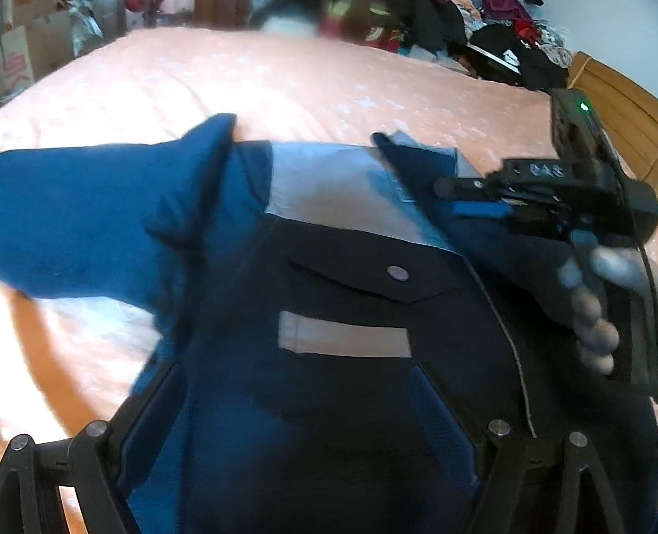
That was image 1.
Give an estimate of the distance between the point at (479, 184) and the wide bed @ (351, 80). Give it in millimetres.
623 millimetres
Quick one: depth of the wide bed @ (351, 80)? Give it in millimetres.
687 millimetres
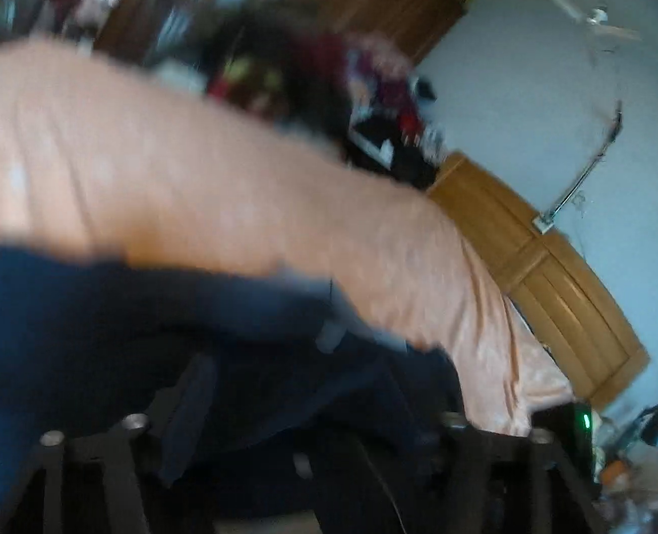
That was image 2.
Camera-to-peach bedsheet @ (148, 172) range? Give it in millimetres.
435 millimetres
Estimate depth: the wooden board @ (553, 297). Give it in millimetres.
1118 millimetres
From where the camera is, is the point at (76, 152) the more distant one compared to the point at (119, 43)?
no
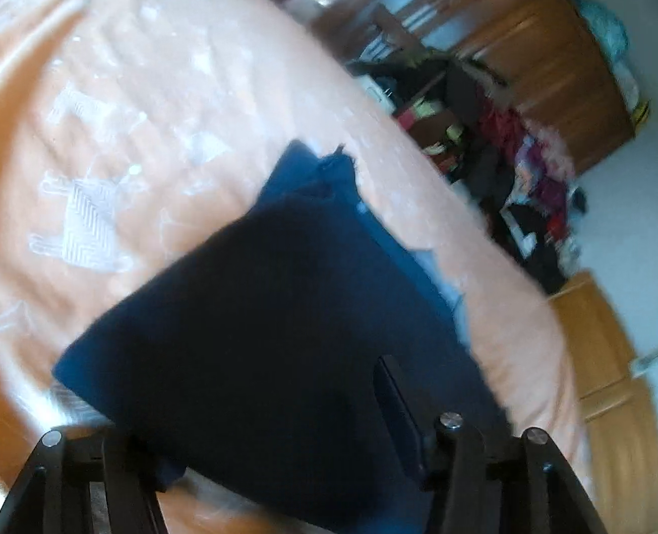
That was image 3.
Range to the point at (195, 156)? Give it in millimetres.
172 millimetres
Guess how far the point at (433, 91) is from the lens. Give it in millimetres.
1462 millimetres
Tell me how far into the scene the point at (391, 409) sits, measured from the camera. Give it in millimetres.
97 millimetres
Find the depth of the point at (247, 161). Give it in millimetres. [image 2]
755 millimetres
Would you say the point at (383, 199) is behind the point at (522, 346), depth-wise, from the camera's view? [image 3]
no
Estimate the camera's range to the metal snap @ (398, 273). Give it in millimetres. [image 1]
232 millimetres
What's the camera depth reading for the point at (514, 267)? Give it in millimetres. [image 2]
1290 millimetres
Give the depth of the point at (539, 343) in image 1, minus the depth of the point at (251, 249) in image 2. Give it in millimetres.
-279 millimetres
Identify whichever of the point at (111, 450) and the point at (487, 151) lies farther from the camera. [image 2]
the point at (487, 151)
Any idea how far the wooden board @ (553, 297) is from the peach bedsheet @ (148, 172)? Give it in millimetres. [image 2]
1483 millimetres
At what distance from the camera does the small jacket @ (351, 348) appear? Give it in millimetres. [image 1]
182 millimetres
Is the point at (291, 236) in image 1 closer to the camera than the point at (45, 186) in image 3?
no
